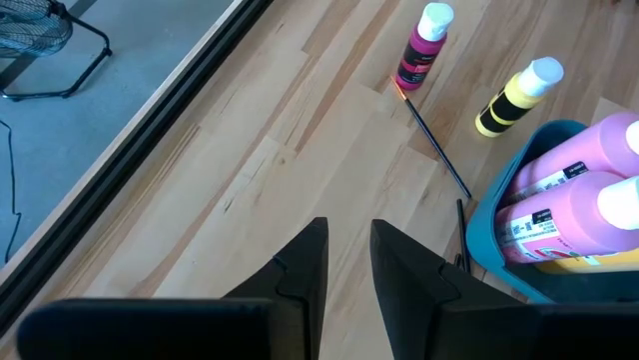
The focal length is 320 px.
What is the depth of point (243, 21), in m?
0.384
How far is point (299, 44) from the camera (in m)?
0.393
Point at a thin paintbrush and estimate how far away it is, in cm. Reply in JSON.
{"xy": [406, 100], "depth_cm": 36.9}
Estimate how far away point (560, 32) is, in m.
0.405
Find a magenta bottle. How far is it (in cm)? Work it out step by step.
Location: (426, 40)
Edge pixels: (409, 38), (437, 52)
Span in pixels = √((437 − 409)² + (52 − 38)²) = 31 px
True span ≈ 3.1 cm
Distance = focal length × true span ÷ span in pixels = 320 × 3.1 ÷ 31 = 32.0 cm
